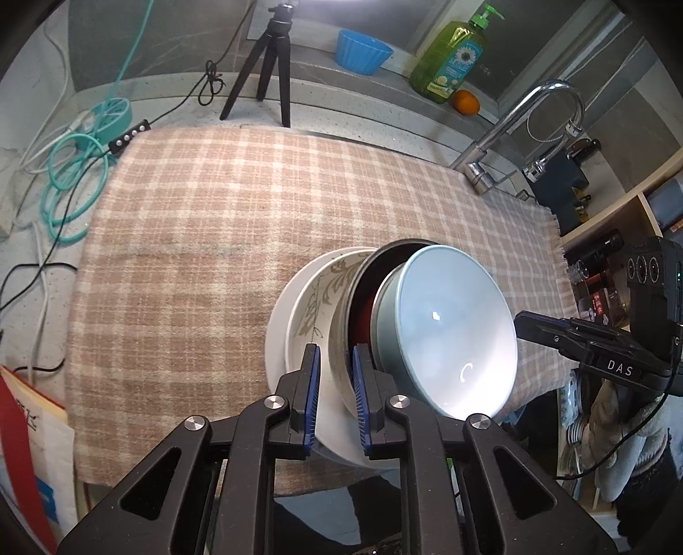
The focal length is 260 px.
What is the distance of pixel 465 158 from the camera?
0.415 m

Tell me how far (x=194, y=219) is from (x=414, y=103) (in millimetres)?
481

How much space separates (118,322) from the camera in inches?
6.69

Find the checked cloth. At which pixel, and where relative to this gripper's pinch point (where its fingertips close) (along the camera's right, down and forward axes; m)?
[213, 239], offset (-0.118, -0.076, 0.098)

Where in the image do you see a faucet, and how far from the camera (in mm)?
(503, 127), 327 mm

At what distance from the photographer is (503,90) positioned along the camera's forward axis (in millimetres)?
516

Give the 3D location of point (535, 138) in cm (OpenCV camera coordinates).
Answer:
(59.1, -43.0, 52.4)

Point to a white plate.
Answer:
(280, 333)

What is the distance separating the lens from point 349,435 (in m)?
0.166

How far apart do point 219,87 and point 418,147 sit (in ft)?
1.361

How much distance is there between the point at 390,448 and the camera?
65mm

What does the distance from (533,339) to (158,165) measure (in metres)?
0.410

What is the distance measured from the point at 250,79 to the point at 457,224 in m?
0.433

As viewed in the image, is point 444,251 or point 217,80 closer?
point 444,251

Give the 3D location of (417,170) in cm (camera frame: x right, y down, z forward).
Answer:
(13.2, -18.6, 39.0)

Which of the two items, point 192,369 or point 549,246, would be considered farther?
point 549,246

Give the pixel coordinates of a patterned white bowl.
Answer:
[316, 299]

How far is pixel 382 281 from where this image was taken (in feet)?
0.514

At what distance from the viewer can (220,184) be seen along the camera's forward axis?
9.95 inches

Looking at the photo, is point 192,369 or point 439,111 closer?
point 192,369

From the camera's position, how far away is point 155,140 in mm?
242

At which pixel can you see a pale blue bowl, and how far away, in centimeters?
(457,325), 14.8 centimeters
